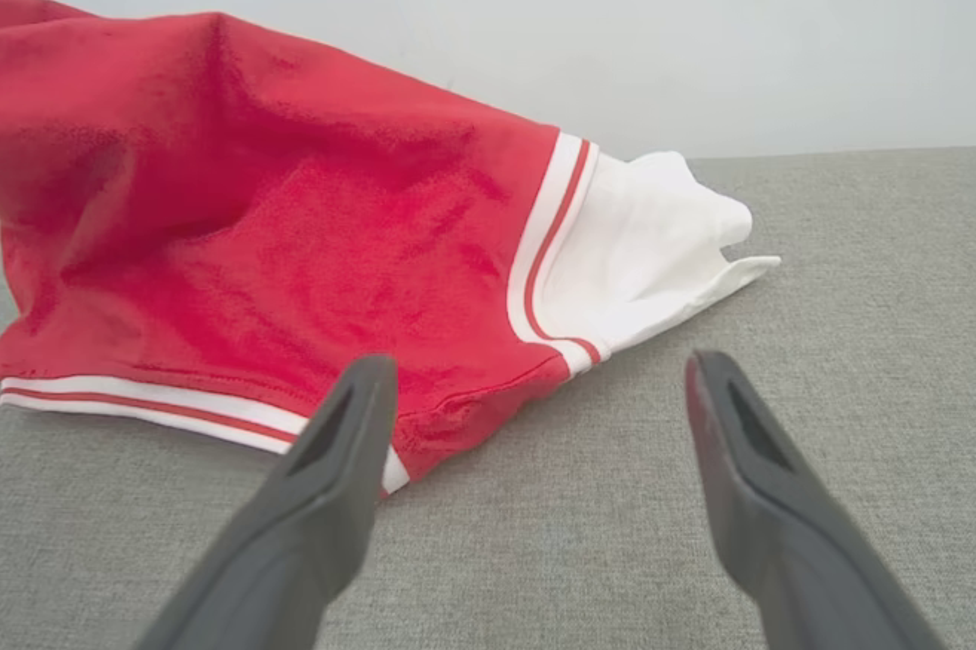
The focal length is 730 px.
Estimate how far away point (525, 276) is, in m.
0.285
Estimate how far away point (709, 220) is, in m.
0.300
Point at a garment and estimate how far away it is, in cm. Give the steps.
Pixel: (238, 180)
Endpoints: (261, 449), (354, 56)
Apparent size = √((354 − 261)² + (449 − 56)²) = 404 px
Actual size ≈ 14.5 cm
Distance from the camera = focal length × actual size / apparent size = 730 × 14.5 / 404 = 26.2 cm
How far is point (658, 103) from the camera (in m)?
0.613
